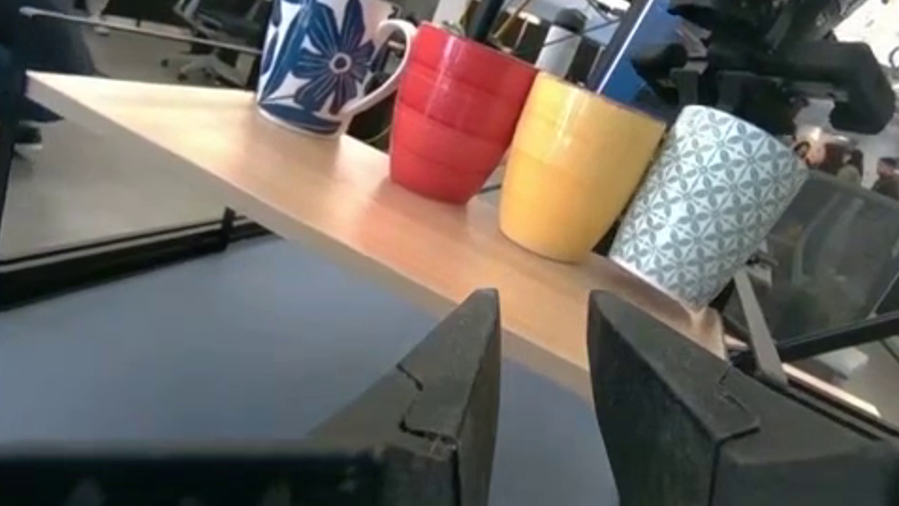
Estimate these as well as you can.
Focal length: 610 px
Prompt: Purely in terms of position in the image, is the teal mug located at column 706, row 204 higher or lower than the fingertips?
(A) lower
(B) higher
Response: (B) higher

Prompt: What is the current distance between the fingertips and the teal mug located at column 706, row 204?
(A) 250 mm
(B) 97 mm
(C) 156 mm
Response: (A) 250 mm

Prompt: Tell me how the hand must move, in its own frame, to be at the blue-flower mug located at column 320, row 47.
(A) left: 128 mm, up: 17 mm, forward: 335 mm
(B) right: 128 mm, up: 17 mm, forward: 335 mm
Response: (A) left: 128 mm, up: 17 mm, forward: 335 mm

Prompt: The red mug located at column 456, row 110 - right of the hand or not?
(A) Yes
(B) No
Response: (B) No

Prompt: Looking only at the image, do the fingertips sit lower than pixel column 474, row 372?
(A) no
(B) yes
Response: (A) no

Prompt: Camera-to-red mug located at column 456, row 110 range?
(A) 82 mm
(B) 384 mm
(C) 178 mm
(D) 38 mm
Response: (B) 384 mm

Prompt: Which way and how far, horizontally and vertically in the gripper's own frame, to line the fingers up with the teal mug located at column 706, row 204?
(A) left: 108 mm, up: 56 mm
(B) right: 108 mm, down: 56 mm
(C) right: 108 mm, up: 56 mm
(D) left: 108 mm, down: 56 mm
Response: (B) right: 108 mm, down: 56 mm

